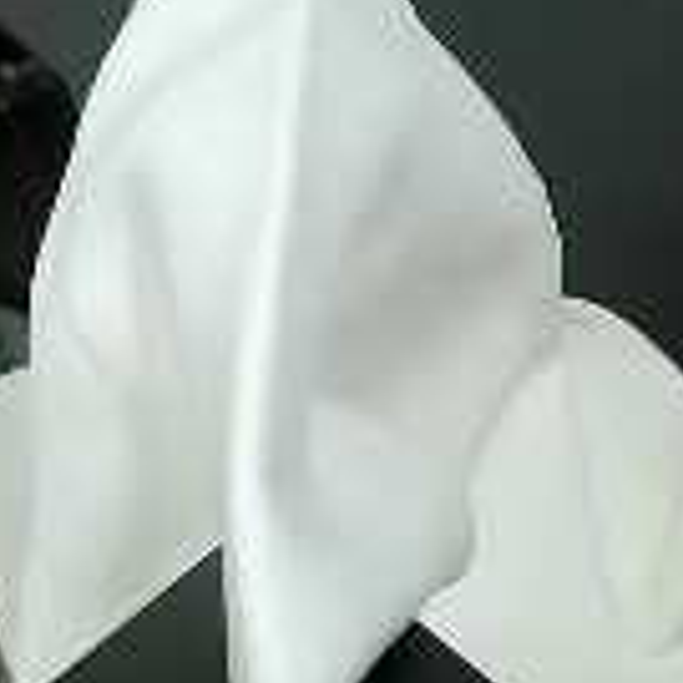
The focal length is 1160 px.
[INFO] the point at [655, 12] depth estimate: 59.5 cm
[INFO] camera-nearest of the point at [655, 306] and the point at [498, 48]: The point at [655, 306]
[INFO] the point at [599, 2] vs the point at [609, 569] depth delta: 17.5 cm
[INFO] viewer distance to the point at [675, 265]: 50.5 cm
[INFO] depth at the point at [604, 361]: 48.8 cm
